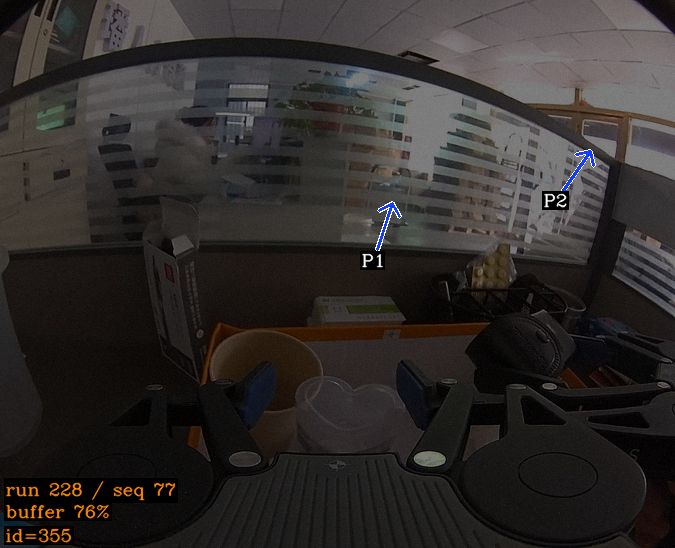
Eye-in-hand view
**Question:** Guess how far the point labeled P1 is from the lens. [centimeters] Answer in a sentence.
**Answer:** The camera is separated from the point labeled P1 by 33.8 centimeters.

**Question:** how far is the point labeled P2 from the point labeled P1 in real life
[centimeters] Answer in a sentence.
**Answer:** The distance of the point labeled P1 from the point labeled P2 is about 38.3 centimeters.

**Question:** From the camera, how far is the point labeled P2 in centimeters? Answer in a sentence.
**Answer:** The point labeled P2 lies at roughly 35.6 centimeters from the camera.

